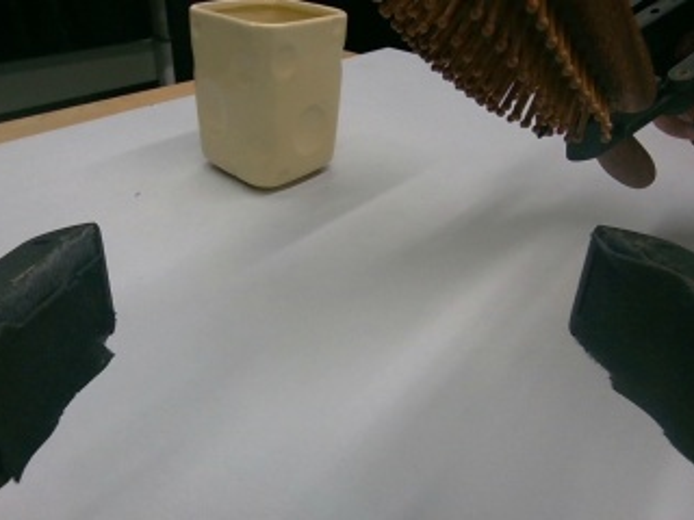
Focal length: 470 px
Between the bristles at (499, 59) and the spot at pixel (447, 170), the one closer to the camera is the bristles at (499, 59).
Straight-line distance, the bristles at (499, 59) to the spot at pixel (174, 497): 17.7 centimeters.
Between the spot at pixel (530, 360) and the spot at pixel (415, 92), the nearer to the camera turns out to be the spot at pixel (530, 360).
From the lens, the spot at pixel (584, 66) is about 15.5 centimeters away.
